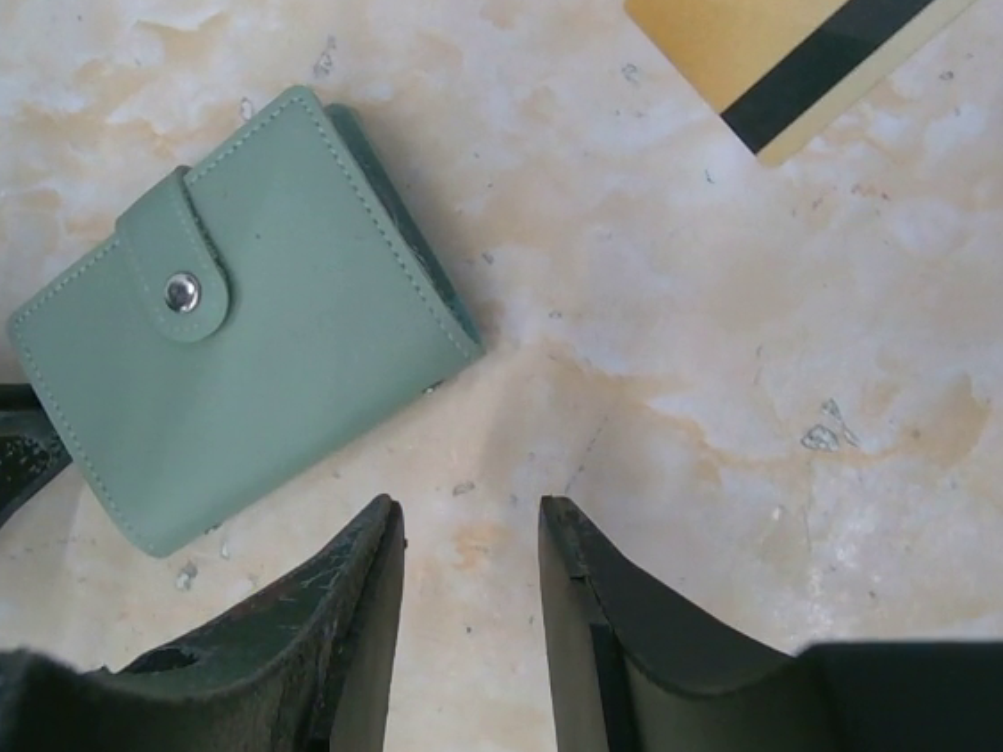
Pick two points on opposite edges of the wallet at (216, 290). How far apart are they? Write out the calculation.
Physical span ≈ 7.9 cm
Endpoints: (152, 188), (321, 457)
Span in pixels = √((321 − 152)² + (457 − 188)²) = 318 px
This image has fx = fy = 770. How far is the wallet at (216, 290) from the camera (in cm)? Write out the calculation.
Depth = focal length × physical span ÷ span in pixels = 770 × 7.9 ÷ 318 = 19.1 cm
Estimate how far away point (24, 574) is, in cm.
23.0
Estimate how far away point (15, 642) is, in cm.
23.2
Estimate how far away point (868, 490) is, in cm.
17.6
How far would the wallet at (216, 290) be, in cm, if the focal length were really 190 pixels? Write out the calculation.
Depth = focal length × physical span ÷ span in pixels = 190 × 7.9 ÷ 318 = 4.7 cm
